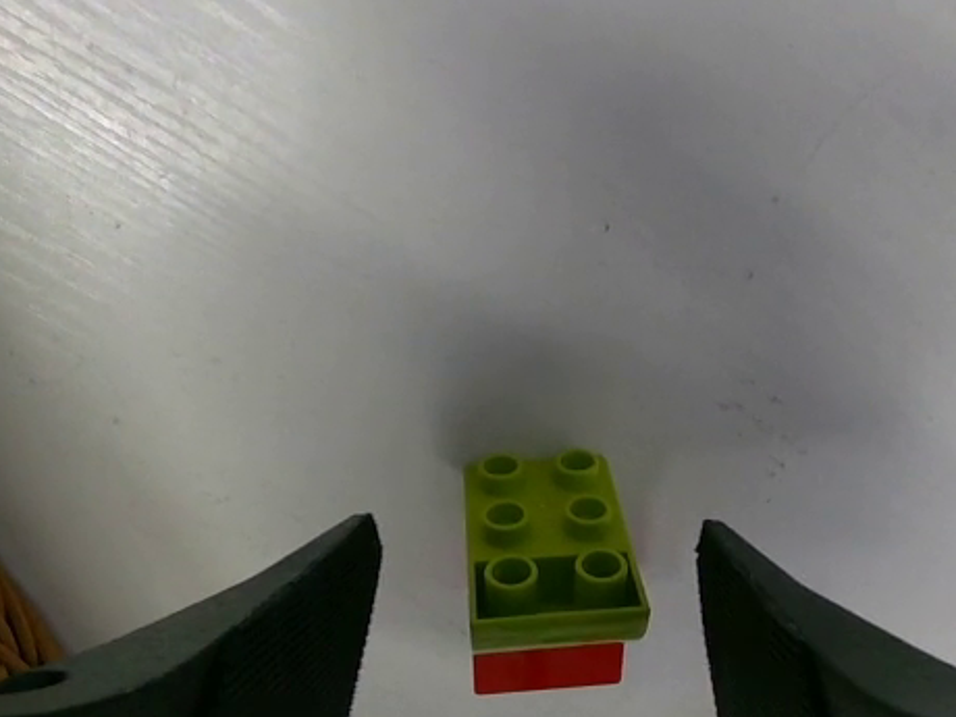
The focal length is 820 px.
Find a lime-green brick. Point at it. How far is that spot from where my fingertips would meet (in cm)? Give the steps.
Where the fingertips would meet: at (534, 530), depth ~ 14.9 cm
Lime-green brick: at (553, 568), depth ~ 15.0 cm
Forward = object depth - fingertip depth = 15.0 - 14.9 = 0.1 cm
Right of the fingertips ~ 0.4 cm
Down from the fingertips ~ 0.7 cm
Distance = sqrt(forward**2 + right**2 + down**2) = sqrt(0.1**2 + 0.4**2 + 0.7**2) = 0.8 cm
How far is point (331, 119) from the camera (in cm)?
13.4
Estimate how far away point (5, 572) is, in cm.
17.6
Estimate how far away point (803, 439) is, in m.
0.183
